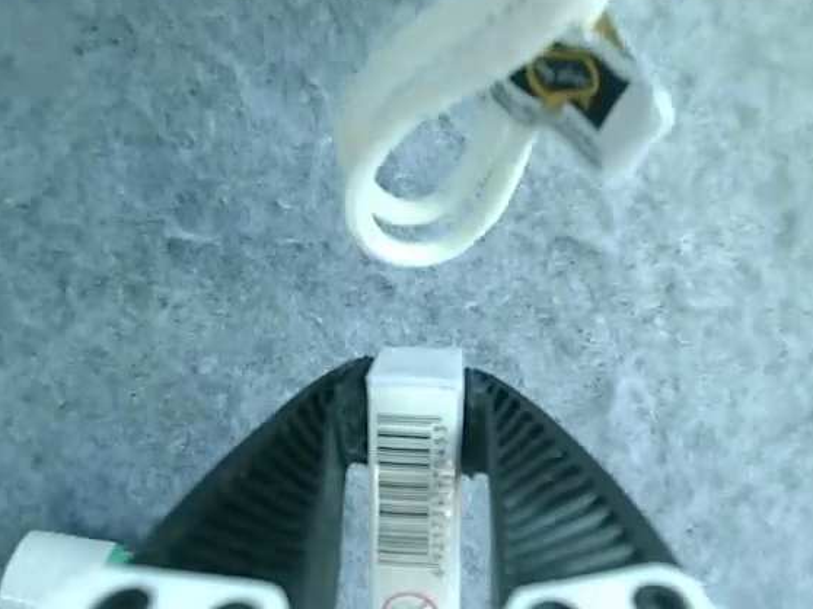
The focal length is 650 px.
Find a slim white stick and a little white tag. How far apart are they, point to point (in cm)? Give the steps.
Slim white stick: at (411, 478), depth ≈ 11.6 cm
Little white tag: at (584, 92), depth ≈ 9.8 cm
Difference in the image plane ≈ 6.9 cm
Depth difference = 11.6 - 9.8 = 1.8 cm
Total distance = sqrt(difference in the image plane^2 + depth difference^2) = sqrt(6.9^2 + 1.8^2) = 7.1 cm
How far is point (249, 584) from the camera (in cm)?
7.5
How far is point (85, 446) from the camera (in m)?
0.178
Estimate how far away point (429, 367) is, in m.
0.118
